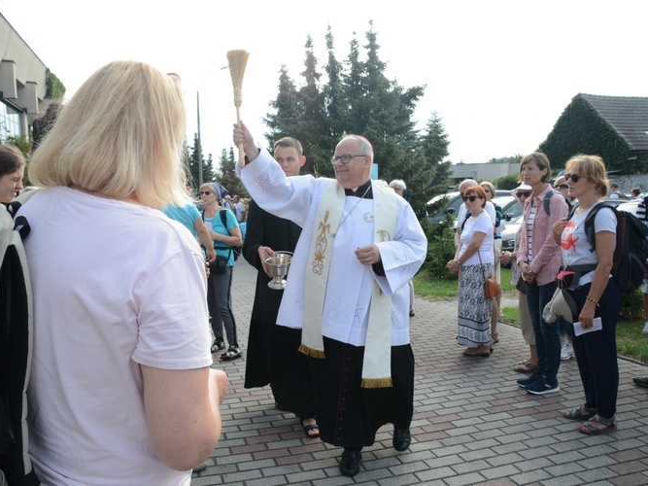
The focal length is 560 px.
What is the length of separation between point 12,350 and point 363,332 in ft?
9.01

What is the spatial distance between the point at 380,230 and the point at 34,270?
9.29ft

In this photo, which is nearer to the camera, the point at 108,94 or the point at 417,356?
the point at 108,94

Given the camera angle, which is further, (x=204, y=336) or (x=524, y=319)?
(x=524, y=319)

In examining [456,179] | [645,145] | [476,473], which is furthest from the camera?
[456,179]

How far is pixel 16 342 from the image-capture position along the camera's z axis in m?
1.25

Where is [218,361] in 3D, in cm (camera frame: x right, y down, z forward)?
(-128, 143, 671)

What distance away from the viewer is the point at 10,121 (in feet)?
87.2

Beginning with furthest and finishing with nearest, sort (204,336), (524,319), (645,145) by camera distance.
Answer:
(645,145), (524,319), (204,336)

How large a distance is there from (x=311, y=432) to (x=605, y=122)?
2961cm

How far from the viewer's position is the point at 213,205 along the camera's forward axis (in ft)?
23.3

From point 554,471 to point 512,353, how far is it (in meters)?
3.19

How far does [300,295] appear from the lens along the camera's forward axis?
404cm

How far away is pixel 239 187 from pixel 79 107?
42295 mm

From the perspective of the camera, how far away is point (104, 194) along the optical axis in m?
1.34

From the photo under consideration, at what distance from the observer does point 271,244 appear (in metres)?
4.97

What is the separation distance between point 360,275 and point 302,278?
0.48 meters

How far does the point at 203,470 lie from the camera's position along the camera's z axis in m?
3.82

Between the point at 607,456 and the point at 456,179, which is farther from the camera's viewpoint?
the point at 456,179

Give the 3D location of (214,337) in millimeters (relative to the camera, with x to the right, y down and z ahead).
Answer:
(-1495, 1289, 7538)

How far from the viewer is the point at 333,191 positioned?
13.3 feet

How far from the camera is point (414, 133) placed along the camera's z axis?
1043 inches

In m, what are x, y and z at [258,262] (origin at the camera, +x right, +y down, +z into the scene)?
(-0.56, 0.17, 4.80)
